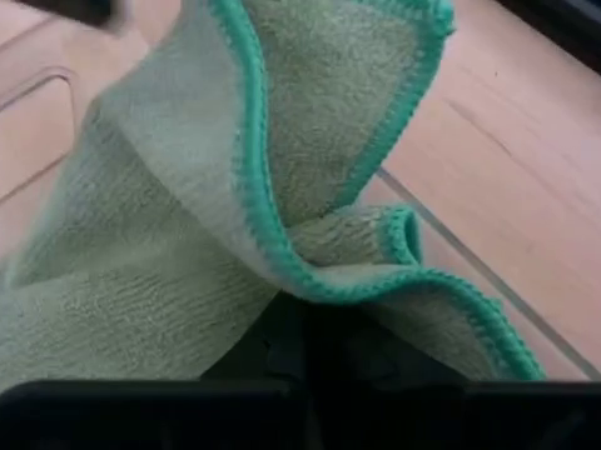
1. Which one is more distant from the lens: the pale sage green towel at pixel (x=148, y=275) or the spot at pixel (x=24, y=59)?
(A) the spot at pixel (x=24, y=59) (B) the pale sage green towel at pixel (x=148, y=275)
A
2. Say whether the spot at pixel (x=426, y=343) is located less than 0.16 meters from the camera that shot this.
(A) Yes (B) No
A
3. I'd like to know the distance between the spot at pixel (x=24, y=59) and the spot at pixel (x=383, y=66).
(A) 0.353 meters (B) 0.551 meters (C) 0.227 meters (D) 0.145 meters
C
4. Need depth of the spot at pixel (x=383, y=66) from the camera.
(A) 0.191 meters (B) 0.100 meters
B
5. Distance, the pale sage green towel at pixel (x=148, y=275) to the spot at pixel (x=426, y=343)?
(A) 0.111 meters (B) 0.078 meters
B
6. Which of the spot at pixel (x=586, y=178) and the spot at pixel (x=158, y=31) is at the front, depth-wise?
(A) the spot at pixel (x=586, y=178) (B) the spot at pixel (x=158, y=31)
A
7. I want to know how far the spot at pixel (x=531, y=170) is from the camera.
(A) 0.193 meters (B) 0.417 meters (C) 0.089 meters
A
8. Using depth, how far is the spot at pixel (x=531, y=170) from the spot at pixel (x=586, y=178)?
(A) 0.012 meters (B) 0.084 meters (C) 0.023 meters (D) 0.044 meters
C
